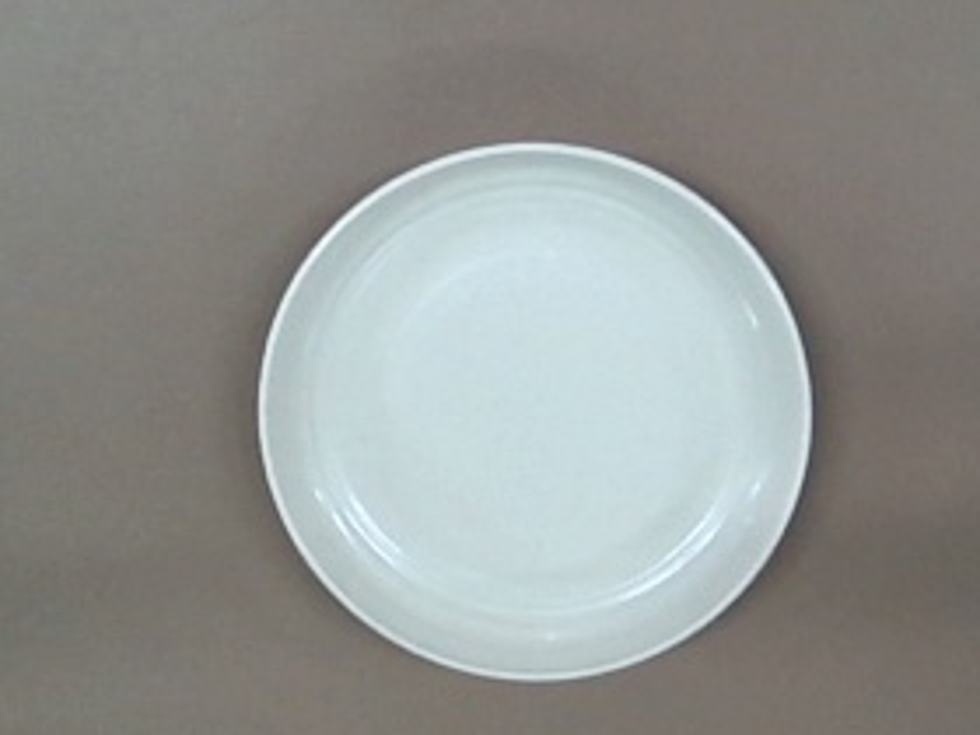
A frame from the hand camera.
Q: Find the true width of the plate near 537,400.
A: About 7.8 inches, judging by the image.
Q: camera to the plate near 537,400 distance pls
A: 19.9 inches, roughly.
